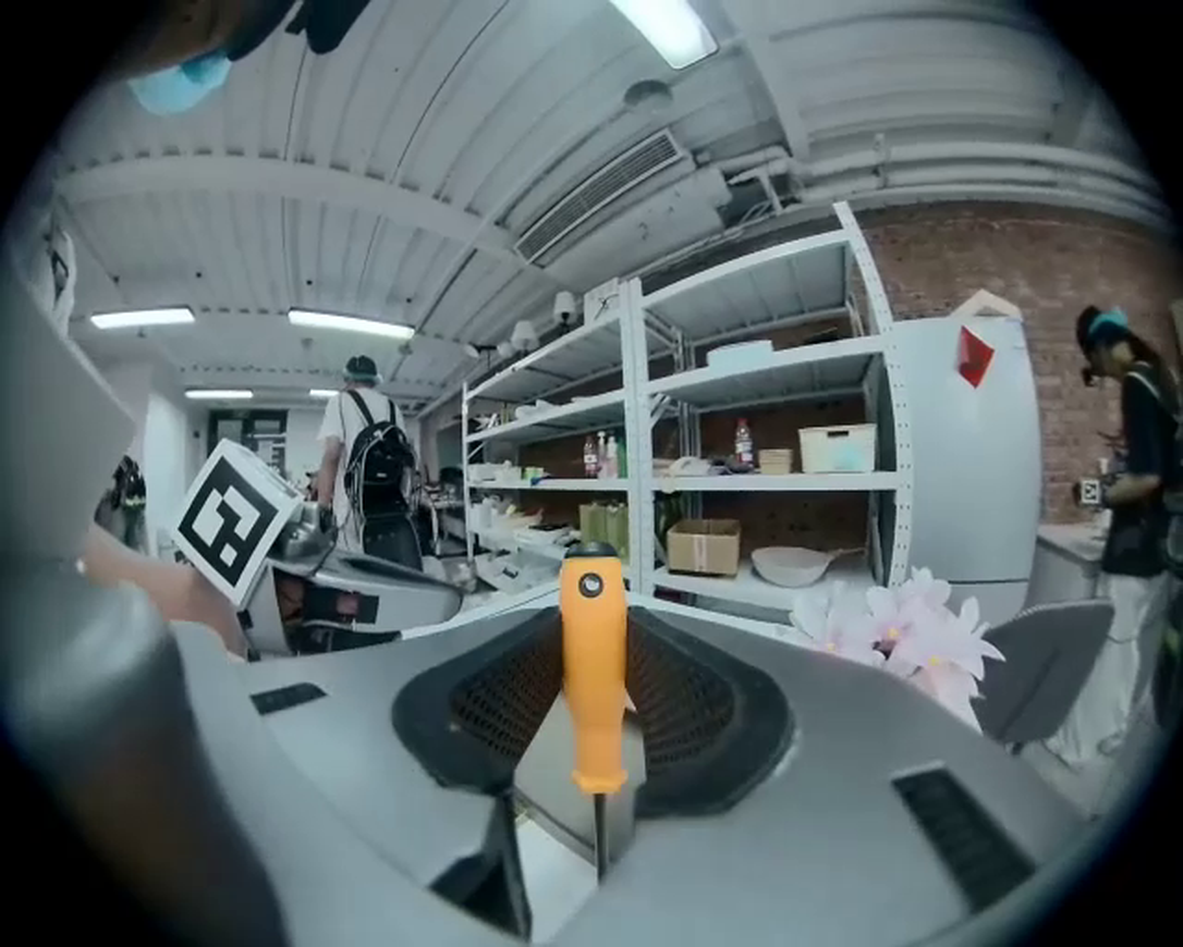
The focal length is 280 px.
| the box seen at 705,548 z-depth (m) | 1.03 |
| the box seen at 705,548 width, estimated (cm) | 27 |
